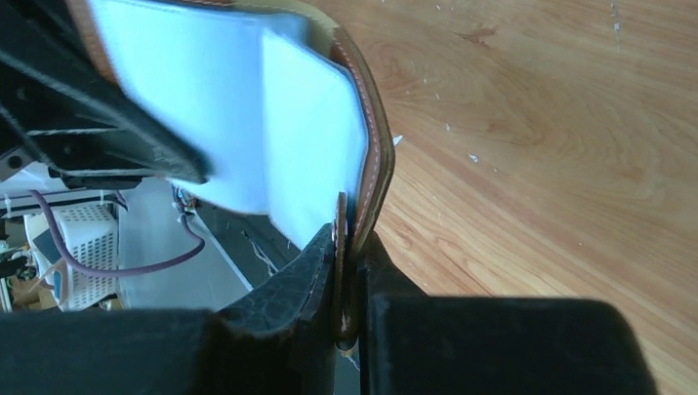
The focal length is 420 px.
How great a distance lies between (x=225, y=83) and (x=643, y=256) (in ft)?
0.654

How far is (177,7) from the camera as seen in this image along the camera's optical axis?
129mm

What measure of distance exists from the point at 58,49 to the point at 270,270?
31.4 cm

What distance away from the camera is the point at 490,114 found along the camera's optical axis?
0.238m

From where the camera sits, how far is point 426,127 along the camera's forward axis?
0.274 metres

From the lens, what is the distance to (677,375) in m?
0.188

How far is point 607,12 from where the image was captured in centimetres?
18.6

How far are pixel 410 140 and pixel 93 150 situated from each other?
18.5 cm

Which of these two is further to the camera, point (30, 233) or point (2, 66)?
point (30, 233)

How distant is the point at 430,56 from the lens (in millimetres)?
263

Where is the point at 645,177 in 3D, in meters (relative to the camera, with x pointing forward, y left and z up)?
(0.185, -0.137, 0.009)

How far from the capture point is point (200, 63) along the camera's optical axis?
141mm

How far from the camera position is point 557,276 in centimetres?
22.3

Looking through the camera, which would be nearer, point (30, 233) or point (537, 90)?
point (537, 90)

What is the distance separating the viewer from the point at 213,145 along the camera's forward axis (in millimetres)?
167

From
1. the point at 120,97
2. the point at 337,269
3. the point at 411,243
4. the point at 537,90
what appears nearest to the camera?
the point at 337,269

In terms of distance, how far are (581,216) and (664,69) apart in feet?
0.251

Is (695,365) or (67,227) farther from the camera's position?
(67,227)

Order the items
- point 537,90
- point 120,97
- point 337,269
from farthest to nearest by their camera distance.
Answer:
point 537,90 > point 120,97 > point 337,269

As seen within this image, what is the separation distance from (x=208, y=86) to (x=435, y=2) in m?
0.170

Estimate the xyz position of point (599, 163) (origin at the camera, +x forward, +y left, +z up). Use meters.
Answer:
(0.199, -0.123, 0.017)

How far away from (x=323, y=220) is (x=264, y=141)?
0.128 ft

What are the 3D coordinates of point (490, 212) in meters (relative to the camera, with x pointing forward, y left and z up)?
(0.248, -0.085, -0.009)
